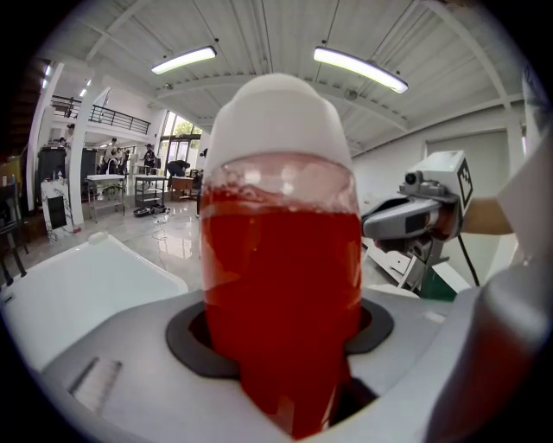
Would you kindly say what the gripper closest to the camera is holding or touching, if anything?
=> It is holding a clear bottle of red liquid with a white top.
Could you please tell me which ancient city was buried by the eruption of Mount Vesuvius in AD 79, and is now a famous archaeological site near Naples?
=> Pompeii
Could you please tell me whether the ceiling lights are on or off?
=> Switched on
Okay, pixel (173, 190) versus the white cap seen at (278, 121): which one's closer to the camera? Format: JSON
=> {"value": "white cap seen at (278, 121)"}
Compute the depth of pixel (158, 247) in camera coordinates. Report lengths in meters. Format: JSON
=> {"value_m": 1.24}
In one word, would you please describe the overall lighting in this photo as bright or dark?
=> Bright
